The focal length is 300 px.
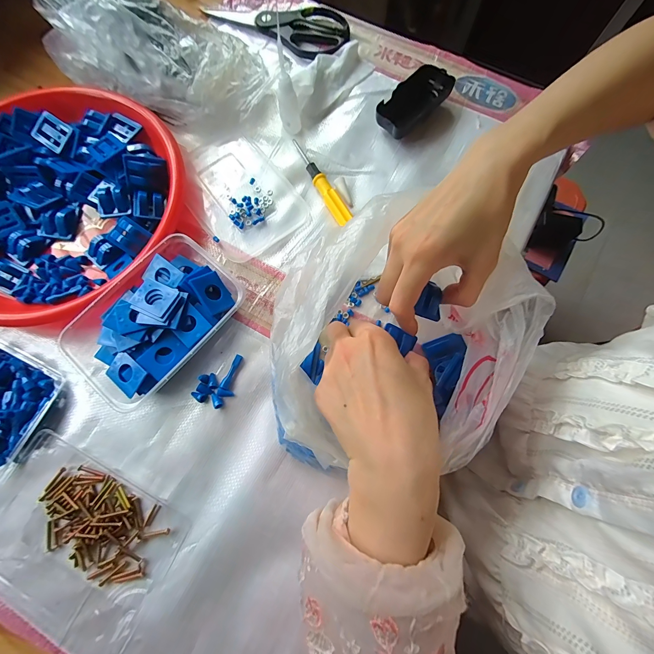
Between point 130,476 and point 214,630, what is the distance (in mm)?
157

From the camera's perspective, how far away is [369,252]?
0.255 metres

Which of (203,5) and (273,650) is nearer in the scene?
(273,650)

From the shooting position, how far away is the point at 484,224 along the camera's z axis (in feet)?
0.727

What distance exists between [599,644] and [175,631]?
0.318 meters

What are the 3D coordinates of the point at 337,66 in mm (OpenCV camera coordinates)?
(14, -349, 408)

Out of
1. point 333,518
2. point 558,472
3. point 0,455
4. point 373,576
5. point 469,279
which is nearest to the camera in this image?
point 373,576

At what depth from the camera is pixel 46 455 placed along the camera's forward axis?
309mm

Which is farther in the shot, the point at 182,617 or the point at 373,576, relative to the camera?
the point at 182,617

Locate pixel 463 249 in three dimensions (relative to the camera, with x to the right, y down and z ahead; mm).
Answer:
(101, -58, 226)

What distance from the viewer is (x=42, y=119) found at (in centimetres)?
36.7

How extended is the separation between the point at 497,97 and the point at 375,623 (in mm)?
574

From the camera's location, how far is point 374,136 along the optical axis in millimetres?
402

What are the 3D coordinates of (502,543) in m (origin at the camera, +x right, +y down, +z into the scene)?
(0.152, 0.188, 0.264)

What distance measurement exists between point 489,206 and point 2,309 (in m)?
0.476

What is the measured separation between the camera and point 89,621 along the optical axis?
0.896ft

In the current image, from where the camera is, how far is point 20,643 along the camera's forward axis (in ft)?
0.874

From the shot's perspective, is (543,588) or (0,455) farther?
(0,455)

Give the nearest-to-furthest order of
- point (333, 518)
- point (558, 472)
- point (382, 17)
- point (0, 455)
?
point (333, 518) → point (558, 472) → point (0, 455) → point (382, 17)

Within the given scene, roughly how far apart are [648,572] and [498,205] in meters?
0.251

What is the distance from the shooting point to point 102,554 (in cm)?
28.5

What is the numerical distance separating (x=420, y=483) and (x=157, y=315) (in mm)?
274

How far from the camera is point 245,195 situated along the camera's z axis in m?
0.370
